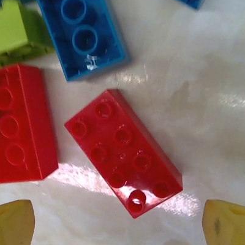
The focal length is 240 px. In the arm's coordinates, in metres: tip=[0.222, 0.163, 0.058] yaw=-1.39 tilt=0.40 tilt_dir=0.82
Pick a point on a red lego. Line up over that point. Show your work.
Red lego: at (123, 152)
Where the gripper would land: (133, 180)
Offset right in the picture ≈ -0.005 m
Offset up in the picture ≈ 0.015 m
Picture right, in the arm's axes = (cos(yaw), sin(yaw)) = (cos(-1.39), sin(-1.39)) = (0.180, -0.984)
Picture up, in the arm's axes = (-sin(yaw), cos(yaw)) = (0.984, 0.180)
Move = offset right × picture right + offset up × picture up = -0.005 × (0.180, -0.984) + 0.015 × (0.984, 0.180) = (0.014, 0.008) m
Goal = tip + move = (0.222, 0.163) + (0.014, 0.008) = (0.236, 0.171) m
Distance to move = √(0.014² + 0.008²) = 0.016 m
Lined up before moving (within 0.02 m)? 0.016 < 0.02, so yes
